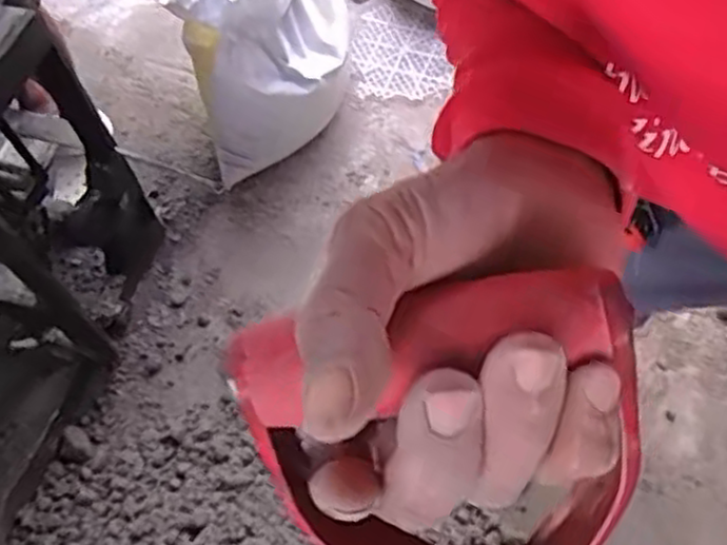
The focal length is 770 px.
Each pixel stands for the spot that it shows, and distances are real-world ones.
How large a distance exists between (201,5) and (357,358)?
1.140 metres

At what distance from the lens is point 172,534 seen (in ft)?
3.818

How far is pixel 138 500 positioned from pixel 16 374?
41.3cm

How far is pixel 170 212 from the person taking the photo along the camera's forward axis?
154.0 centimetres

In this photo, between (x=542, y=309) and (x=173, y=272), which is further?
(x=173, y=272)

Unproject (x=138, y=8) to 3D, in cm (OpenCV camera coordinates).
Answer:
(-57.5, -67.3, 192.6)

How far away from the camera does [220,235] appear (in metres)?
1.502

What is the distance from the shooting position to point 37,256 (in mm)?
1343

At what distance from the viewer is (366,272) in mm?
207

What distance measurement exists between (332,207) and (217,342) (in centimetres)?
34.9

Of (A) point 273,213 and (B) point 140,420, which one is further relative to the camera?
(A) point 273,213

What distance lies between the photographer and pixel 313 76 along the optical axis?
4.527ft

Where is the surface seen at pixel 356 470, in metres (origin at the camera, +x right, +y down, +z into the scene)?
(-0.002, 0.057, 0.230)

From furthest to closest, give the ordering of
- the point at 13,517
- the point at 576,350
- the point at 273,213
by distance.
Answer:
the point at 273,213 > the point at 13,517 > the point at 576,350

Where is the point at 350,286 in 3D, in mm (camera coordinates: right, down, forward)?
(-3, 3, 203)

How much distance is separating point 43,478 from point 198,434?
251mm

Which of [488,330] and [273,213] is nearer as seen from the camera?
[488,330]

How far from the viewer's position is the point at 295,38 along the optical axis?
4.416 feet

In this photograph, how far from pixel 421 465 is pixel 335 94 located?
4.744 ft

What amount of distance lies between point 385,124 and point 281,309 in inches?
17.83

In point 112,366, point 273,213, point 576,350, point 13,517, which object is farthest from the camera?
point 273,213

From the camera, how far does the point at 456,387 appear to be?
0.199 meters

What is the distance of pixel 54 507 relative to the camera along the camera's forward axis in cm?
127.6
